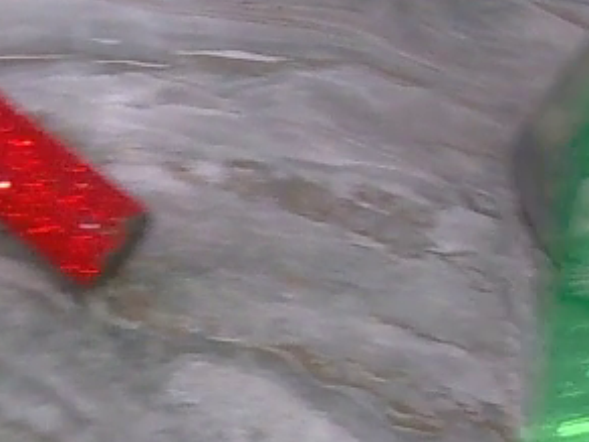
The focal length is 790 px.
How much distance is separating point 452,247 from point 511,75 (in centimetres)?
19.8

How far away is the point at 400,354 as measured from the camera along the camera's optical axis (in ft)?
1.180

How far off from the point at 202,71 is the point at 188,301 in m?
0.146

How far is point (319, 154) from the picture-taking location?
42.3 cm

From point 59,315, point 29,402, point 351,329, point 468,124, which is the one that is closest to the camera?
point 29,402

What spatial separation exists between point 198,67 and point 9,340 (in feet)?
0.624

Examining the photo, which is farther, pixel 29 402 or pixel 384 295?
pixel 384 295

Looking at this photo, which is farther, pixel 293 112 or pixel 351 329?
pixel 293 112

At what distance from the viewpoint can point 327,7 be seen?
515 mm

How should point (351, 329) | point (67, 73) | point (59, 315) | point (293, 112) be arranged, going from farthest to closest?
point (293, 112), point (67, 73), point (351, 329), point (59, 315)

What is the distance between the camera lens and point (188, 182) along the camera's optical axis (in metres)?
0.373

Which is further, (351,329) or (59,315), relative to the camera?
(351,329)

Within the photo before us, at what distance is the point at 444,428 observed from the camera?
0.344m

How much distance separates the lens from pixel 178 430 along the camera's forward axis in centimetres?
29.4

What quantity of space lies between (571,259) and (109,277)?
226 mm

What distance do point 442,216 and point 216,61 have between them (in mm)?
149

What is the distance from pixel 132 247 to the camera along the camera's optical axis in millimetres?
329

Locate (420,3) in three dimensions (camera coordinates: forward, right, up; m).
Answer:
(0.574, 0.092, 0.157)

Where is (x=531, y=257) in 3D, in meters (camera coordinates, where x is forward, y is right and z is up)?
(0.444, 0.136, -0.021)

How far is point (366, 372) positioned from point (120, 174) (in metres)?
0.139

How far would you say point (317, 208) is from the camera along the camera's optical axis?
15.63 inches

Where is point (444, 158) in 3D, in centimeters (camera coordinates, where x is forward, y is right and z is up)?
(46.8, 9.0, 3.7)

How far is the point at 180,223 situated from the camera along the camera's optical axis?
0.356 meters
